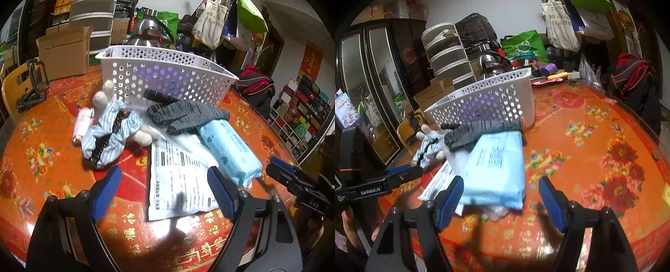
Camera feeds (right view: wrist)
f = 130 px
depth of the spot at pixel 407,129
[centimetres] 62.6 cm
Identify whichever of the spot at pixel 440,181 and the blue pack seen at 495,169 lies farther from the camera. The spot at pixel 440,181
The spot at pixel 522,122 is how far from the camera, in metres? 0.229 m
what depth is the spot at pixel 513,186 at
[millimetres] 140 mm
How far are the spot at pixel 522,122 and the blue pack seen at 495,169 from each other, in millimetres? 109 mm
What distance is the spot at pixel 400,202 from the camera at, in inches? 8.8 in
